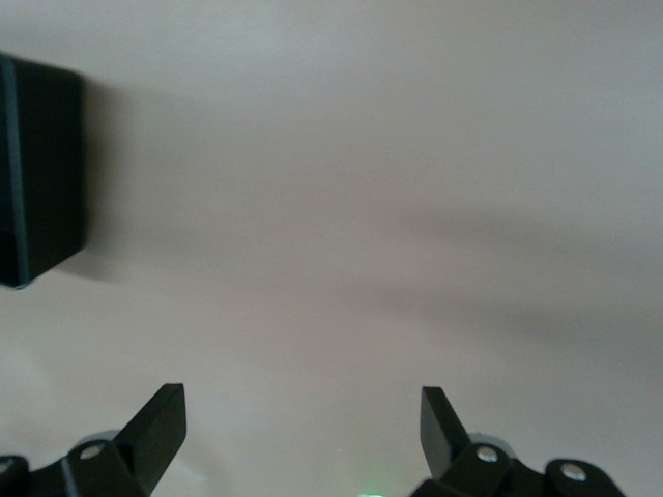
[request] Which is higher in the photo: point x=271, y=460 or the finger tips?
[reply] the finger tips
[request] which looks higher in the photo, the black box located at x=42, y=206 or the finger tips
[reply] the black box located at x=42, y=206
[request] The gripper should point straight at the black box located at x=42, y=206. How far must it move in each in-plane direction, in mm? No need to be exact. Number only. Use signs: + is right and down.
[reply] [-301, -75]
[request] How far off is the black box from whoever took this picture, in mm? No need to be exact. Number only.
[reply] 429
